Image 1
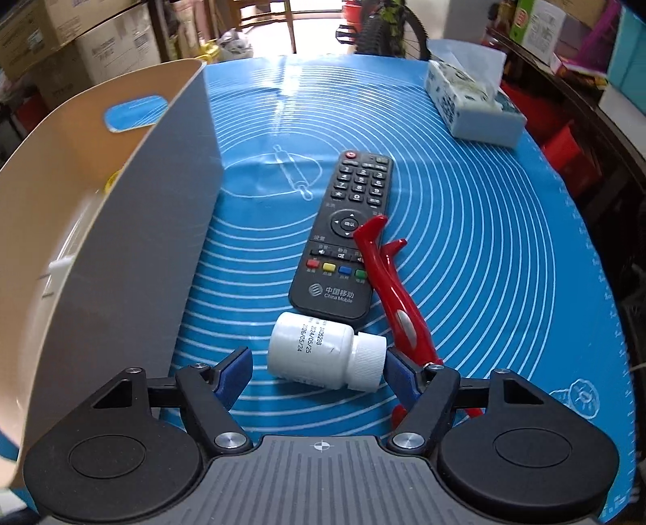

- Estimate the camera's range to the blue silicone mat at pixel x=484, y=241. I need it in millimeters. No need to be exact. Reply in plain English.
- Its depth is about 224 millimetres.
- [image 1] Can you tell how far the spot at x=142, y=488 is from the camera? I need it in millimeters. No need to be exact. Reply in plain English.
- Close to 37 millimetres.
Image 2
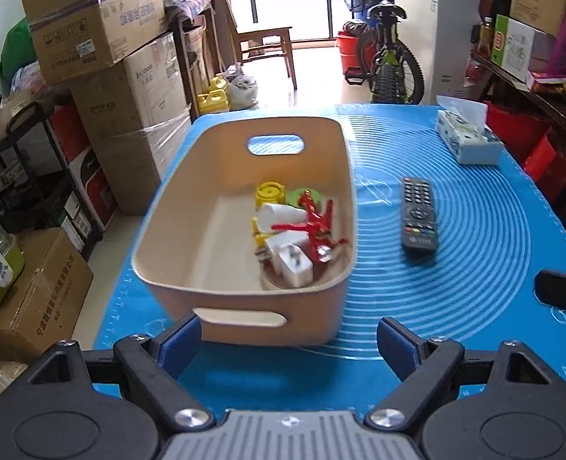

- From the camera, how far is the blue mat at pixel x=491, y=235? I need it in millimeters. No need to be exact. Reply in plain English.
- Roughly 411 millimetres from the viewpoint.
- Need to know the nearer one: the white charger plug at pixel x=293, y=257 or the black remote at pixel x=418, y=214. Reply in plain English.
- The white charger plug is closer.
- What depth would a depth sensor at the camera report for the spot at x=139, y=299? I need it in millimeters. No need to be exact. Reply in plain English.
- 395 millimetres.
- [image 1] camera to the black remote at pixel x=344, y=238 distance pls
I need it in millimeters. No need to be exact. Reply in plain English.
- I'd estimate 199 millimetres.
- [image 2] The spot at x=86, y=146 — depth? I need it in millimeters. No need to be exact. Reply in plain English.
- I'd say 1045 millimetres.
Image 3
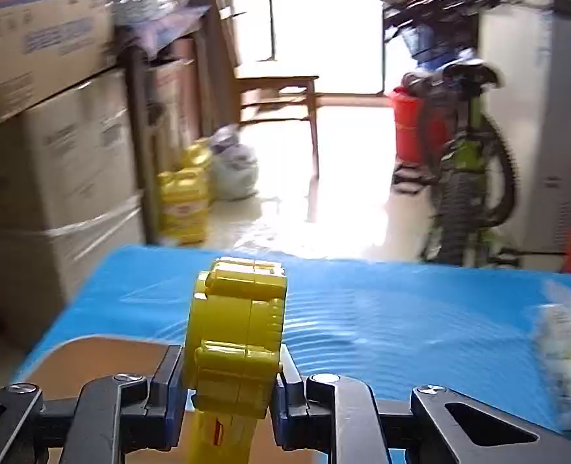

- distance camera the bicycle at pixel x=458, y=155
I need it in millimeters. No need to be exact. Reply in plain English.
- Looks like 996 millimetres.
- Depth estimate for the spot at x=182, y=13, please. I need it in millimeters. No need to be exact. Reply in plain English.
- Estimated at 1490 millimetres.
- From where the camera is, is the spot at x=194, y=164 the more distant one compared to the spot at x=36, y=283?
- Yes
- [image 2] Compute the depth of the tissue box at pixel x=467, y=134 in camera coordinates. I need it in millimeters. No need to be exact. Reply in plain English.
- Approximately 514 millimetres.
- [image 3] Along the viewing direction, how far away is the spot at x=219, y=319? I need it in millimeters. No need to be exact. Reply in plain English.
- 110 millimetres from the camera.
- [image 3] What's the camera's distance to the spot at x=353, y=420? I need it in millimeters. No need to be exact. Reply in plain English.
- Estimated at 80 millimetres.
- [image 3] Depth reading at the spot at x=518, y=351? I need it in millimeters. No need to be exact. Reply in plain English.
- About 469 millimetres.
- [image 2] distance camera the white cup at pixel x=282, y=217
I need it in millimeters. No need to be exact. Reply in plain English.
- It's about 392 millimetres away.
